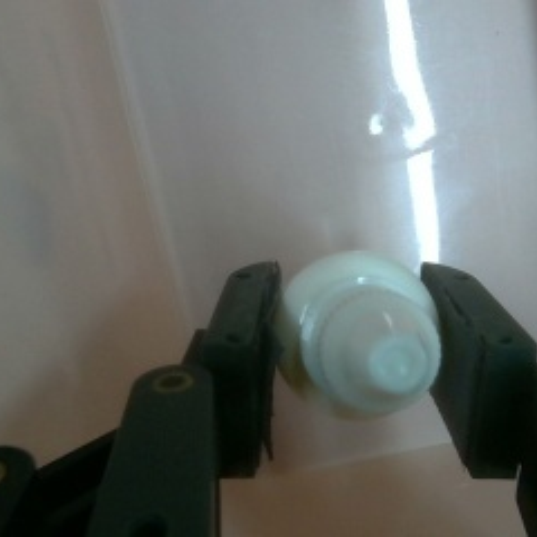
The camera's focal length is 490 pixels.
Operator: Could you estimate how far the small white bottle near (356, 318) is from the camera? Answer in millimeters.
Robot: 74 mm.
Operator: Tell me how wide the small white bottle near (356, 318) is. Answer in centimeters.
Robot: 2.7 cm.
